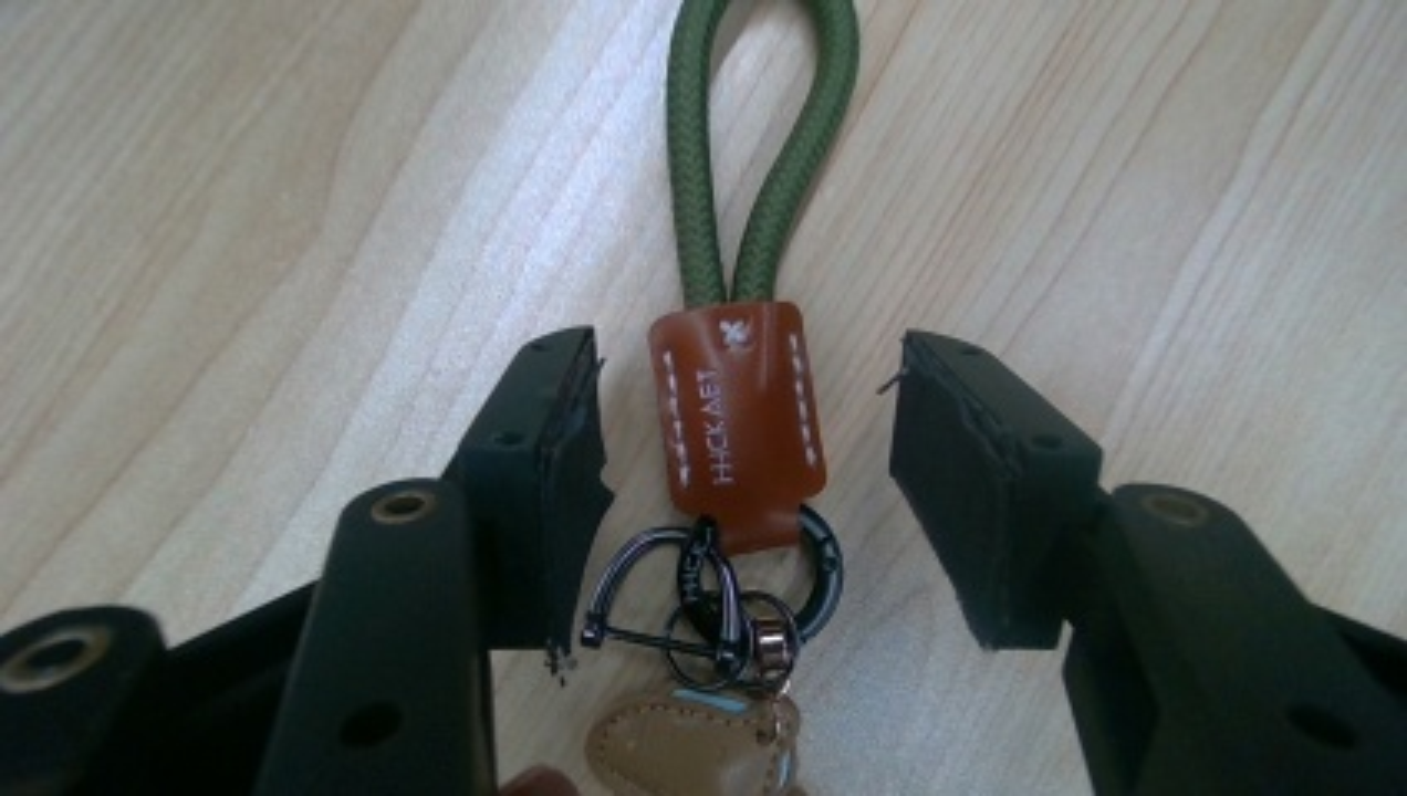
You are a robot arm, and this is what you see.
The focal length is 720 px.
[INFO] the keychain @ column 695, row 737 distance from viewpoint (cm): 11.9
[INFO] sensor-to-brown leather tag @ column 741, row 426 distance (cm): 11.4
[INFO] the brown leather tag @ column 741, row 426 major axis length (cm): 4.0
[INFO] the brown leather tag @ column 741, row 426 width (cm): 2.4
